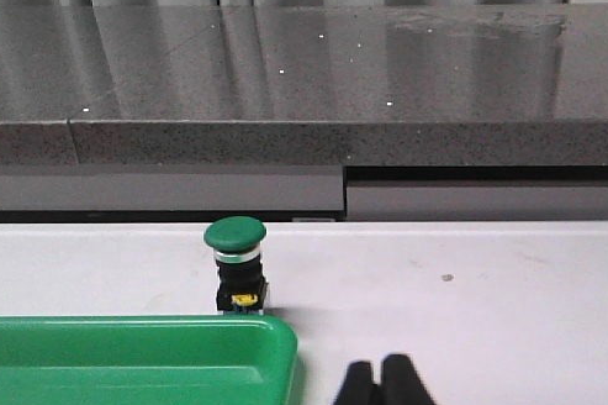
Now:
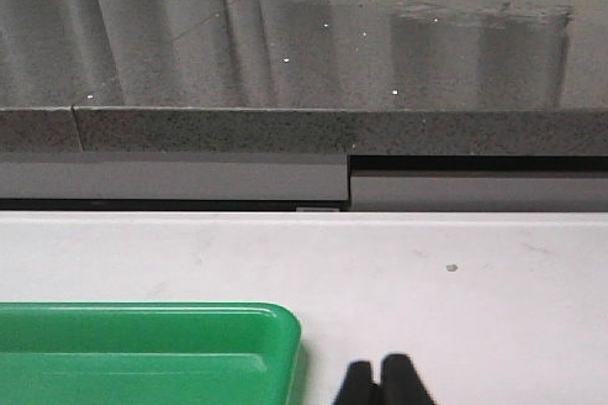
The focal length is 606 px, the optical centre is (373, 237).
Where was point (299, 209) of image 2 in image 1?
[295, 219]
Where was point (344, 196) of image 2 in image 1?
[340, 207]
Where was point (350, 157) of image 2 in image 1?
[346, 168]
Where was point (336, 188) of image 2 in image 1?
[331, 198]
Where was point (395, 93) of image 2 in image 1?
[390, 104]
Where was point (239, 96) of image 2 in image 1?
[235, 109]
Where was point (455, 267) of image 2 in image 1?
[451, 277]
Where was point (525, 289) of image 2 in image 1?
[521, 299]
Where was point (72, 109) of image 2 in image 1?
[68, 122]
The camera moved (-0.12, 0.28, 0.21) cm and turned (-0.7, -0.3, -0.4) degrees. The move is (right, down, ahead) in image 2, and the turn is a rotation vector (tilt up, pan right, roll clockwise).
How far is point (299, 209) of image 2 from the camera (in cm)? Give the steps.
Match in image 1: (295, 219)
Lens distortion: small
Corrected for the turn = (295, 219) rotated by (0.7, 0.3, 0.4) degrees = (298, 211)
Disparity in y = 211 - 209 = 2 px, too small to triangulate
Depth: about 56.4 cm
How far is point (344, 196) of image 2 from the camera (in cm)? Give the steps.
Match in image 1: (340, 207)
Lens distortion: small
Corrected for the turn = (340, 207) rotated by (0.7, 0.3, 0.4) degrees = (343, 199)
Disparity in y = 199 - 196 = 3 px, too small to triangulate
Depth: about 55.9 cm
